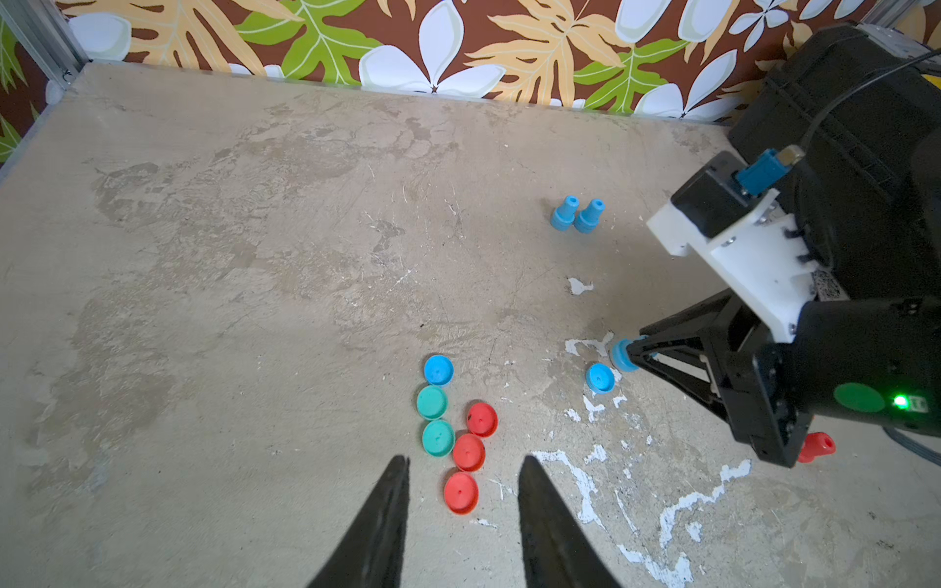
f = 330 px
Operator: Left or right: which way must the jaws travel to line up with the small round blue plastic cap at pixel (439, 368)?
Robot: left
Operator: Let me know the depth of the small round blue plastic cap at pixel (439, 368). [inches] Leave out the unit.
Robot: 11.6
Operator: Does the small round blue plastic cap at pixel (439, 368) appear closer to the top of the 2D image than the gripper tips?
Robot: yes
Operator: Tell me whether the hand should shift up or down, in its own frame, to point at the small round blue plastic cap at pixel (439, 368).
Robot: down
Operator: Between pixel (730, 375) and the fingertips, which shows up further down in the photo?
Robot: the fingertips
